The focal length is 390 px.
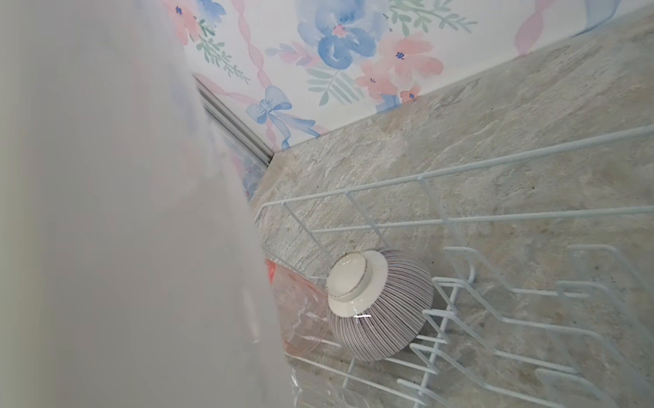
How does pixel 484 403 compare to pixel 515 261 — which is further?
pixel 515 261

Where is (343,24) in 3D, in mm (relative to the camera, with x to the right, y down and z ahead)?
(17, -251, 627)

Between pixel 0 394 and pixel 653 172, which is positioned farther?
pixel 653 172

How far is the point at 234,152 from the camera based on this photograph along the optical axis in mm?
935

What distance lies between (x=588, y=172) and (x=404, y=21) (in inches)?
12.57

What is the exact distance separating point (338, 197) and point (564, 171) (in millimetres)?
309

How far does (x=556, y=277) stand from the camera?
0.339 metres

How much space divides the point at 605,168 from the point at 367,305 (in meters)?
0.225

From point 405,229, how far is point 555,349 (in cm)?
20.8

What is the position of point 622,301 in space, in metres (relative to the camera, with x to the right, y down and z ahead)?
(0.201, 0.066, 0.300)

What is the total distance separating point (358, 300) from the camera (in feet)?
1.163

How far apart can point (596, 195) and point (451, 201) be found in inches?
5.23

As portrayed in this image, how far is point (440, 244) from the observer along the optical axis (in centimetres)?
43.8

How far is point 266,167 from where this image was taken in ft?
3.203

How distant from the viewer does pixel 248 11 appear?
67.8 cm

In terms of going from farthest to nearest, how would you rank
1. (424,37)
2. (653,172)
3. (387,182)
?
(424,37)
(387,182)
(653,172)

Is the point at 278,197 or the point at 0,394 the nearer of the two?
the point at 0,394

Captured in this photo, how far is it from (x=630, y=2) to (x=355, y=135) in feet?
1.180

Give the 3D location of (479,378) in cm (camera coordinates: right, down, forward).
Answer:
(11.9, 13.3, 32.4)

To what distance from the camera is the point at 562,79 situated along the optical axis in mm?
465

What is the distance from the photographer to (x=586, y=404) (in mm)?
273

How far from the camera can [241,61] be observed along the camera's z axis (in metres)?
0.775

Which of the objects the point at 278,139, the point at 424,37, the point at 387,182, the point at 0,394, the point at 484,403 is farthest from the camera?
the point at 278,139
